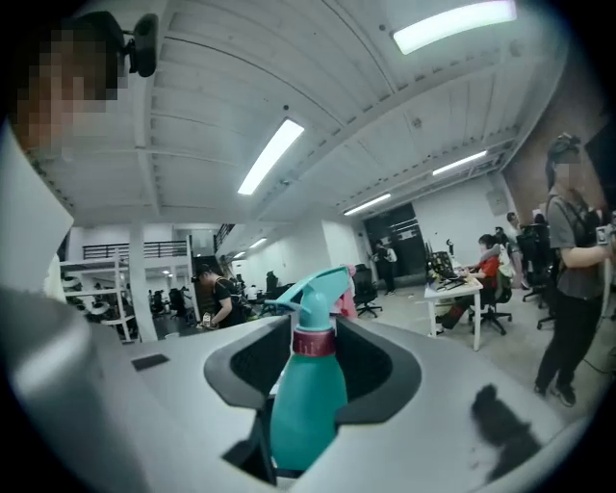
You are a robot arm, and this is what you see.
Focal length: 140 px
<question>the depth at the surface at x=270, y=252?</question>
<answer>roughly 16.6 ft</answer>
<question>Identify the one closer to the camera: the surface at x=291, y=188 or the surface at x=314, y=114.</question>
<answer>the surface at x=314, y=114</answer>
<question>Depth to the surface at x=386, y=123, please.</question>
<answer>roughly 4.9 ft</answer>
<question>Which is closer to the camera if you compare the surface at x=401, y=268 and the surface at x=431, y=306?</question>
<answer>the surface at x=431, y=306</answer>
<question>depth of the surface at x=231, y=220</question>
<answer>roughly 10.0 ft</answer>
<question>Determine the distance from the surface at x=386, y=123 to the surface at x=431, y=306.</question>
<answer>roughly 7.7 ft</answer>
